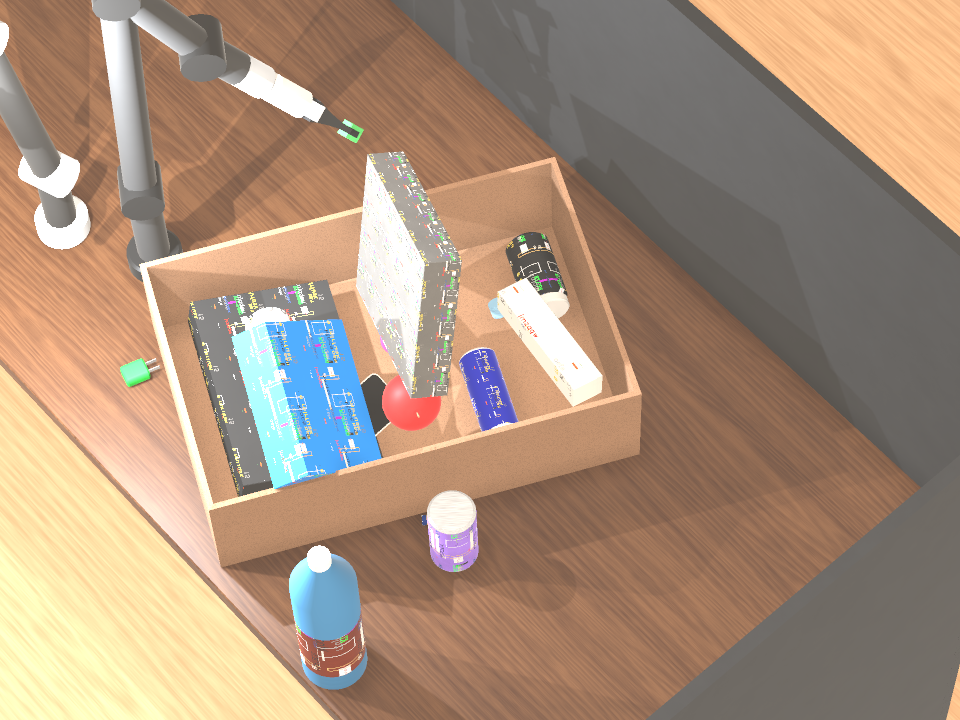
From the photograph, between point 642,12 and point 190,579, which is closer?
point 642,12

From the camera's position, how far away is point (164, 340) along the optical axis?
440.7 cm

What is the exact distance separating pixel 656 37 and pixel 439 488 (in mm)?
684

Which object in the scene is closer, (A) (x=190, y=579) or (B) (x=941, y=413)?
(B) (x=941, y=413)

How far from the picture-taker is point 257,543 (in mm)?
4393

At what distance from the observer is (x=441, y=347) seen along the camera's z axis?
169.23 inches

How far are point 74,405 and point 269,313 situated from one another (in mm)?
323

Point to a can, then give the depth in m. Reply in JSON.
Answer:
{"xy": [487, 388], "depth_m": 4.487}

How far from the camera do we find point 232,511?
429.6 centimetres

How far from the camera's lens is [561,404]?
4.532 meters

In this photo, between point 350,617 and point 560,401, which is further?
point 560,401

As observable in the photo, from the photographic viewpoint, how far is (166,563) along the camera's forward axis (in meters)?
5.410

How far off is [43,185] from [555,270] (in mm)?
731

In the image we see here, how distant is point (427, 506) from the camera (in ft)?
14.579

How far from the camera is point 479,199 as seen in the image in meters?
4.563

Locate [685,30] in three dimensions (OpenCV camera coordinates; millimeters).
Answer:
(264, -424, 4162)

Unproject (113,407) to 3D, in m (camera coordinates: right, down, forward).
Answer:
(-0.516, 0.067, 4.552)

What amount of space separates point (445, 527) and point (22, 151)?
796mm
